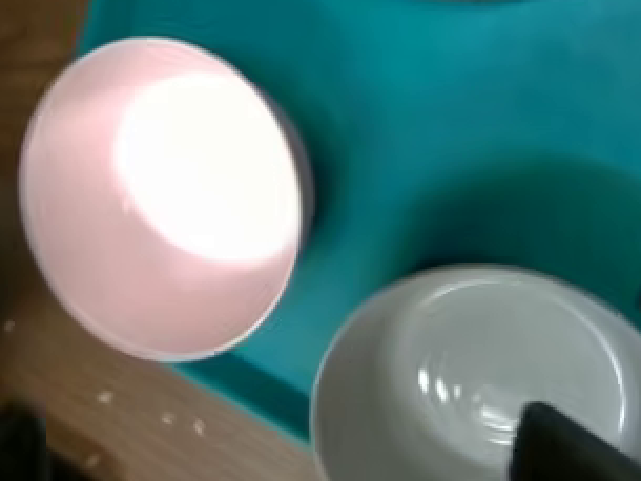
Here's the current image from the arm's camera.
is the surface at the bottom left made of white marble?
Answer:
no, it looks like brown wood
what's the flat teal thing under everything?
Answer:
it looks like a tray or mat.
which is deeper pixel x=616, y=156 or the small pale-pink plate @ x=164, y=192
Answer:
small pale-pink plate @ x=164, y=192
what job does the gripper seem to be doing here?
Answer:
it looks like it's handling dishes, maybe moving or sorting them.
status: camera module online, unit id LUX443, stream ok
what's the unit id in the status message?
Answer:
LUX443
